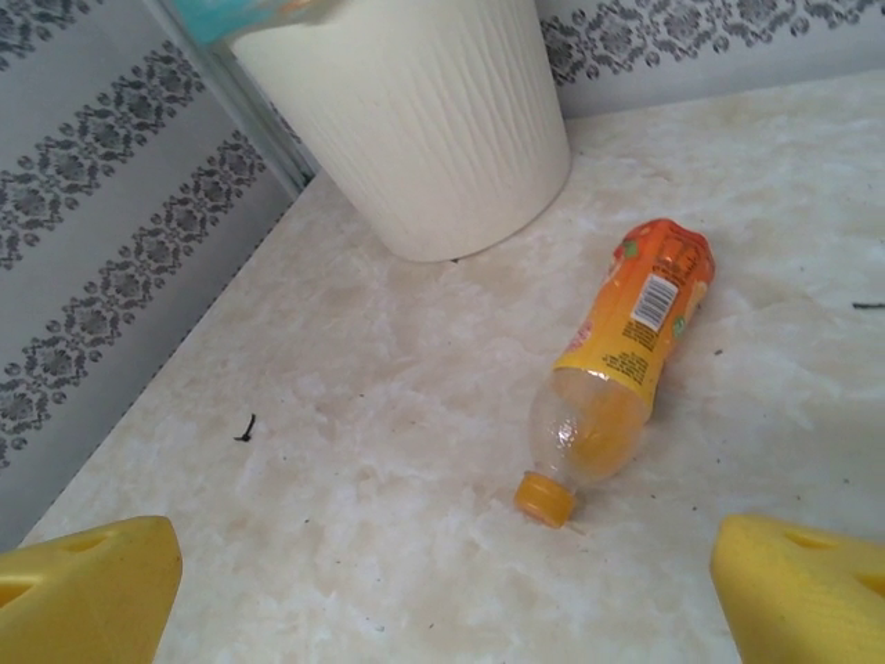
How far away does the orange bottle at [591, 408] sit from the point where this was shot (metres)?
It's 0.295 m away.

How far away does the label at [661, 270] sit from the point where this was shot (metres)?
It's 0.328 m away.

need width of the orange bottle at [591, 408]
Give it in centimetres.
I'd estimate 5.3 cm.

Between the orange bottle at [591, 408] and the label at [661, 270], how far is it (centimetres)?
That's roughly 10.0 cm.

